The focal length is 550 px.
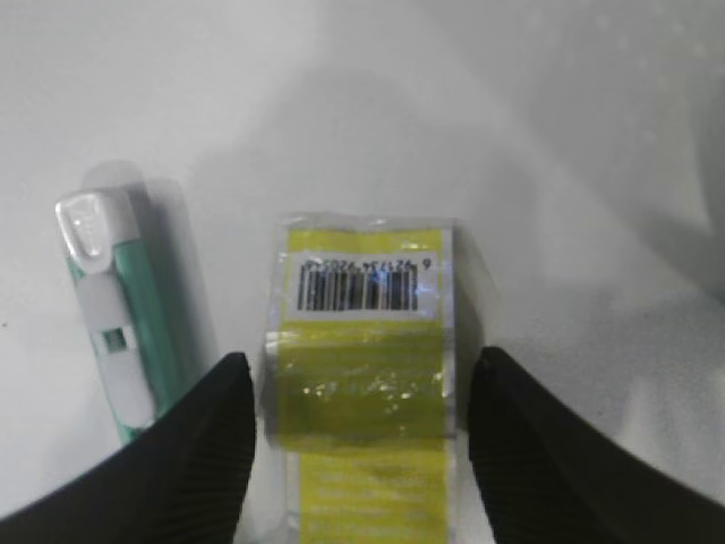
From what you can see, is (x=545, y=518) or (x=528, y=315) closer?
(x=545, y=518)

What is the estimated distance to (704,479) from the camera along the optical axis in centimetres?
12.0

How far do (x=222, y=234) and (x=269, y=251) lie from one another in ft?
0.037

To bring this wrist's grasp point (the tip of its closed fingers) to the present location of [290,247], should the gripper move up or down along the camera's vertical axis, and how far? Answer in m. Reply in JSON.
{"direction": "up", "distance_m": 0.026}

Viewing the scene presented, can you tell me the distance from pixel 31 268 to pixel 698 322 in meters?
0.148

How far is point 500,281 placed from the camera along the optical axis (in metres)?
0.120

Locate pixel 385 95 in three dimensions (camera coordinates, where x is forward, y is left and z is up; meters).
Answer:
(0.118, -0.005, 0.033)

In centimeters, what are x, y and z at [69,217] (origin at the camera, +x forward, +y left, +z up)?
(11.5, 6.1, 0.7)

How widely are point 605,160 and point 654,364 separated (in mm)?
44

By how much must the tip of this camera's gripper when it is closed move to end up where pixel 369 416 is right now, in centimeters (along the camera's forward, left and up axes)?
(-1.1, -0.2, -0.7)

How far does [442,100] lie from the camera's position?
0.117 meters

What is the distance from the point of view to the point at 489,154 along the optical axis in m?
0.117

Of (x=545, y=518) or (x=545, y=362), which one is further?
(x=545, y=362)

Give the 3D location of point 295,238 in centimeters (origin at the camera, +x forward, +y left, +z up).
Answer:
(12.1, 1.5, 0.3)

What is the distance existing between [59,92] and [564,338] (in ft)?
0.406

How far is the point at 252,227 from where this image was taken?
0.407 feet

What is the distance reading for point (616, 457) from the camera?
0.254ft

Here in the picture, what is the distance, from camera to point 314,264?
11.9 centimetres

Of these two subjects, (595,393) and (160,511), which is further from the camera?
(595,393)

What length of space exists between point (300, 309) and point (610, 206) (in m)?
0.068

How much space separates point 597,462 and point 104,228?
0.324ft

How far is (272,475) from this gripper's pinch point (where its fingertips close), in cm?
3.4

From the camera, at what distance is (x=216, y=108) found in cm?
12.2

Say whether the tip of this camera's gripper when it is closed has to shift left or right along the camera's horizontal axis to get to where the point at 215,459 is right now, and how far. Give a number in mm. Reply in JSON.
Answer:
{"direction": "left", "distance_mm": 23}

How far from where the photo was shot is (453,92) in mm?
117
